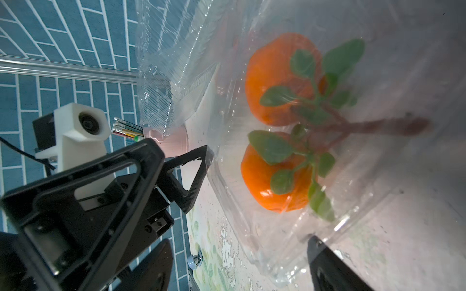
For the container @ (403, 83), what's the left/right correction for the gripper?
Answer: Looks like 10cm right.
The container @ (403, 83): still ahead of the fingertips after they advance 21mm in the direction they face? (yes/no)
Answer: yes
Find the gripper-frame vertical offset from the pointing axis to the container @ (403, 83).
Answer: Go 8cm up.
